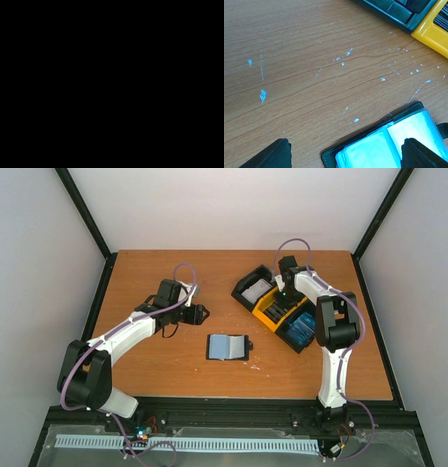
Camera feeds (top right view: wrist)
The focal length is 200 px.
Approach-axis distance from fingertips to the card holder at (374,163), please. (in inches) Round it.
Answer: 3in
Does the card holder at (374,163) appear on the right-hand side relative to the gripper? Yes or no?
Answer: yes
